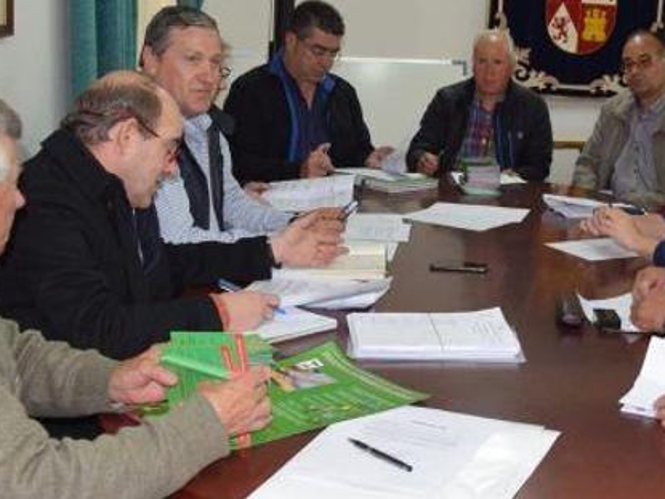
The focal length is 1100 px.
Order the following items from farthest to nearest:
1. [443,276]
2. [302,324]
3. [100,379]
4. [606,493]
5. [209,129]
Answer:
[209,129] → [443,276] → [302,324] → [100,379] → [606,493]

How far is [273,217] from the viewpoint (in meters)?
3.30

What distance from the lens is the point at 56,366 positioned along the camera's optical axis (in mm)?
1837

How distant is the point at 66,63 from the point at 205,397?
2.59m

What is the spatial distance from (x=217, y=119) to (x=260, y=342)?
1.54 metres

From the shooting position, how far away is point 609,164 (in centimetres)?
471

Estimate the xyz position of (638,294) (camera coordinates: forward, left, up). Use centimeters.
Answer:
(236, -67, -10)

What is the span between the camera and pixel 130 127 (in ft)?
7.02

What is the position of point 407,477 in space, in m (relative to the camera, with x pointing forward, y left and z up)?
(1.47, -0.10, -0.30)

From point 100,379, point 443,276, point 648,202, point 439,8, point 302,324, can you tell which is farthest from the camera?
point 439,8

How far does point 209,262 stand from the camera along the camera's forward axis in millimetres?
2577

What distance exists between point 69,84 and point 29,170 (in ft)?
6.02

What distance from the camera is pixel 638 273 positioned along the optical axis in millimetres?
2737

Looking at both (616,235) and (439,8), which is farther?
(439,8)

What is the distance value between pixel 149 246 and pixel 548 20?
4.54 m

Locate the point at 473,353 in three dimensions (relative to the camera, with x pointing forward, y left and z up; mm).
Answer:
(1998, -257, -190)

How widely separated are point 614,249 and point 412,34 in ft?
12.0

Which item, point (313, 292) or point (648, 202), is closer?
point (313, 292)

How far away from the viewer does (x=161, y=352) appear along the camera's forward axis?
1.81 meters

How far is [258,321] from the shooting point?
2.17 metres

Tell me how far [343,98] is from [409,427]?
128 inches

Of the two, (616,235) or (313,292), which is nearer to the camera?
(313,292)

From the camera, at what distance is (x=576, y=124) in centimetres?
658
